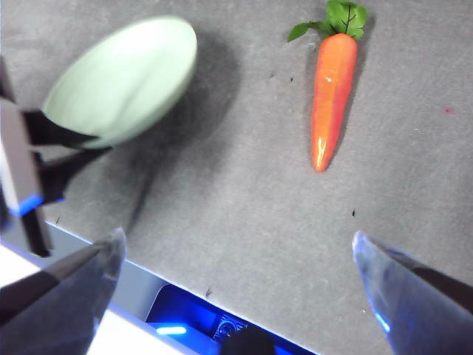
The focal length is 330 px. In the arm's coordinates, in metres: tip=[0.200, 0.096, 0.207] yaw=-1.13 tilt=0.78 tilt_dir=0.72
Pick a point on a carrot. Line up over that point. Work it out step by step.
Carrot: at (342, 27)
Where the gripper would land: (295, 280)
Error right in the picture ~ 0.065 m
Error up in the picture ~ 0.248 m
Picture right, in the arm's axes = (cos(yaw), sin(yaw)) = (cos(-1.13), sin(-1.13)) = (0.427, -0.904)
Picture up, in the arm's axes = (-sin(yaw), cos(yaw)) = (0.904, 0.427)
Move = error right * picture right + error up * picture up = 0.065 * (0.427, -0.904) + 0.248 * (0.904, 0.427) = (0.252, 0.047) m
Goal = tip + move = (0.200, 0.096) + (0.252, 0.047) = (0.452, 0.143) m
Distance to move = sqrt(0.252**2 + 0.047**2) = 0.256 m
Already lined up (within 0.02 m)? 0.256 >= 0.02, so no
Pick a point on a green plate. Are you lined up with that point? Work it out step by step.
Green plate: at (127, 81)
Where the gripper would land: (295, 280)
Error right in the picture ~ -0.179 m
Error up in the picture ~ 0.220 m
Picture right, in the arm's axes = (cos(yaw), sin(yaw)) = (cos(-1.13), sin(-1.13)) = (0.427, -0.904)
Picture up, in the arm's axes = (-sin(yaw), cos(yaw)) = (0.904, 0.427)
Move = error right * picture right + error up * picture up = -0.179 * (0.427, -0.904) + 0.220 * (0.904, 0.427) = (0.122, 0.256) m
Goal = tip + move = (0.200, 0.096) + (0.122, 0.256) = (0.322, 0.352) m
Distance to move = sqrt(0.122**2 + 0.256**2) = 0.284 m
Lined up (within 0.02 m)? 0.284 >= 0.02, so no
